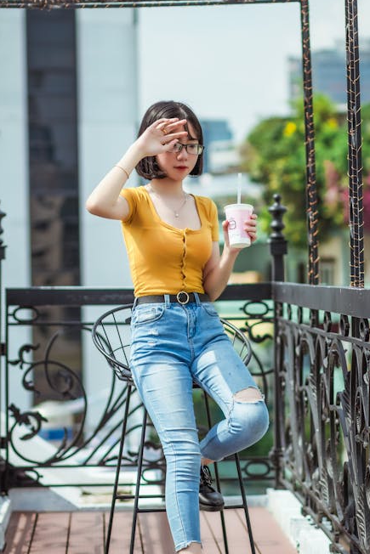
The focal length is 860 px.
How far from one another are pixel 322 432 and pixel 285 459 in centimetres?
94

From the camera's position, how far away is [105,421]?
4.14 metres

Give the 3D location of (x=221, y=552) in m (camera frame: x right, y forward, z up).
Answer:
(0.15, 3.43, -1.10)

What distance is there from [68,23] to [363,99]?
101 feet

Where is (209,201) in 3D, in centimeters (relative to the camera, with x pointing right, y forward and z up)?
(9, 299, 26)

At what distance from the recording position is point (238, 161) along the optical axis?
137 feet

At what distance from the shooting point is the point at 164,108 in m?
2.77

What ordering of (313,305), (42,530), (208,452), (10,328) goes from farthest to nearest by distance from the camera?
(10,328), (42,530), (313,305), (208,452)

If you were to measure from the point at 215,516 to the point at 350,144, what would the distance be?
6.60 ft

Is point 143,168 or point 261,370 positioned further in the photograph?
point 261,370

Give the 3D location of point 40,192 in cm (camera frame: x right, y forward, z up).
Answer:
(-308, 1828, 180)

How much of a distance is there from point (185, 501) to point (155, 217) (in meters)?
0.90

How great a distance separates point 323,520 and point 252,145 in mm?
34532

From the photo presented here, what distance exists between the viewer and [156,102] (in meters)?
2.82

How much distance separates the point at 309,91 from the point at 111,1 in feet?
3.19

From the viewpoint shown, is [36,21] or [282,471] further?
[36,21]

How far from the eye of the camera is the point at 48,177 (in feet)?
60.2

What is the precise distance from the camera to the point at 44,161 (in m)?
18.9

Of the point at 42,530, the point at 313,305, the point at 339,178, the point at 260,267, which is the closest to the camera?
the point at 313,305

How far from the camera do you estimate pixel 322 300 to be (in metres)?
2.98

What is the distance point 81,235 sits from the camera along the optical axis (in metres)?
17.7

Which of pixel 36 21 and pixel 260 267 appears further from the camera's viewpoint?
pixel 260 267

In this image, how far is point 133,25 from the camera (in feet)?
60.7
